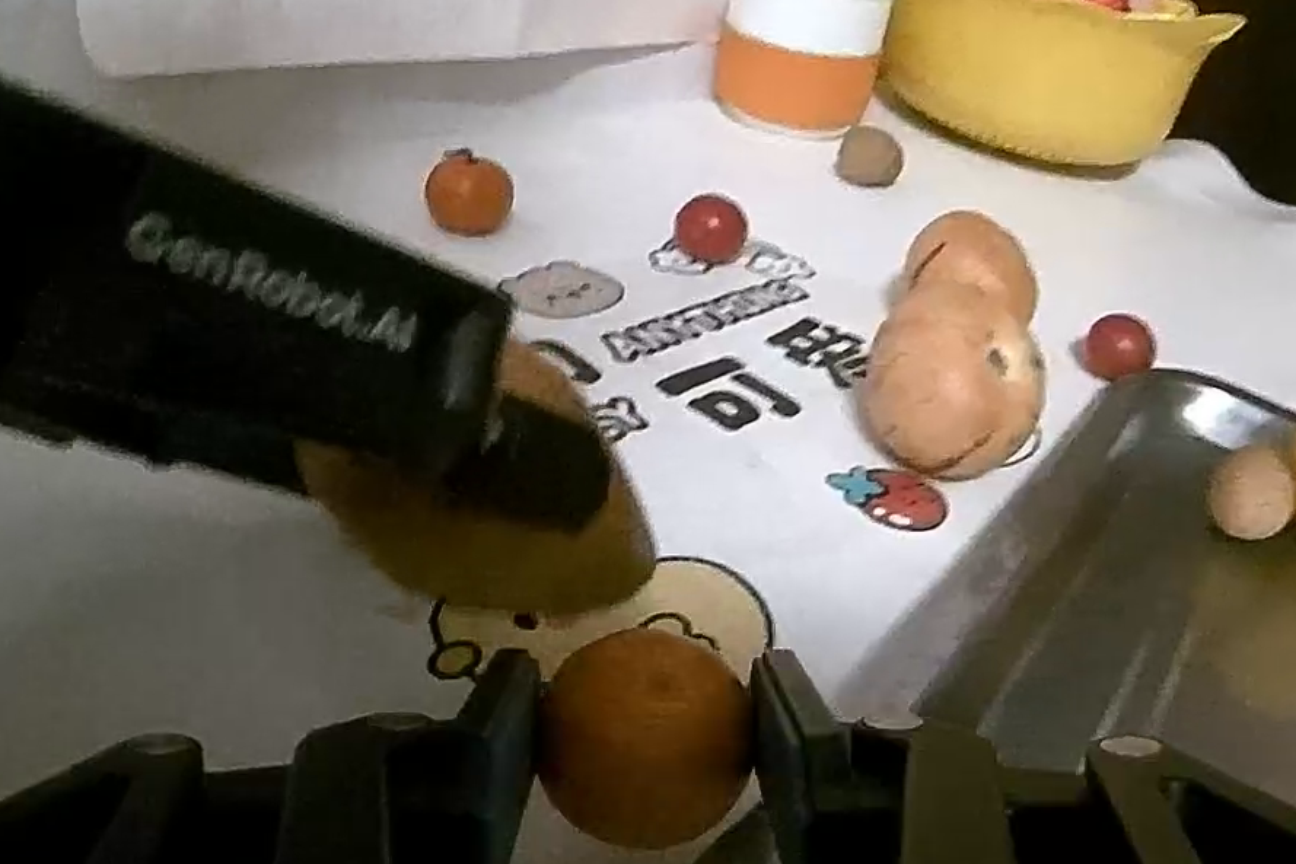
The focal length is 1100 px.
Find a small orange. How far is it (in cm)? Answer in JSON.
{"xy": [649, 739], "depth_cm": 11.7}
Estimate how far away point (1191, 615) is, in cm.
24.4
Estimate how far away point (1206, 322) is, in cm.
41.1
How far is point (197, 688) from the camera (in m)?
0.19
